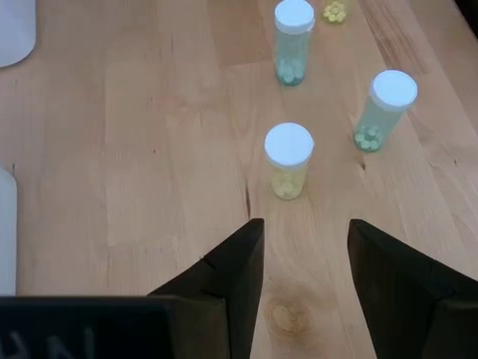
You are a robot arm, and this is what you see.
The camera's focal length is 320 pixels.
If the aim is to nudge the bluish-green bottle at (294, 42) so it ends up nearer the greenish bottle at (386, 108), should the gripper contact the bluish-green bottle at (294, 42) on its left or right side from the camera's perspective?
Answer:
left
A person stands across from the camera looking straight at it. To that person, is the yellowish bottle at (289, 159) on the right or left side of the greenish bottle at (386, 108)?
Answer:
right
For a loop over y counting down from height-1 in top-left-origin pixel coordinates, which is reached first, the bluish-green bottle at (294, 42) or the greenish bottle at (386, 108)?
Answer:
the greenish bottle
